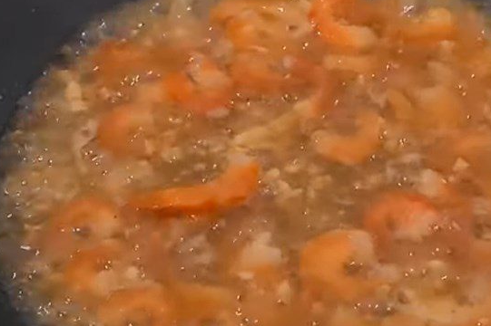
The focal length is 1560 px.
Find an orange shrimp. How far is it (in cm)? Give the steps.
Pixel: (202, 194)
Endpoints: (131, 205), (258, 181)
Apparent span = sqrt((258 - 131)^2 + (205 - 181)^2) = 129 px
True span ≈ 4.2 cm
Depth = focal length * true span / apparent span = 1560 * 4.2 / 129 = 50.8 cm
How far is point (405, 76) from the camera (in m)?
0.559
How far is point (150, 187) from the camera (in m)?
0.516
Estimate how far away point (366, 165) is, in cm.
52.7
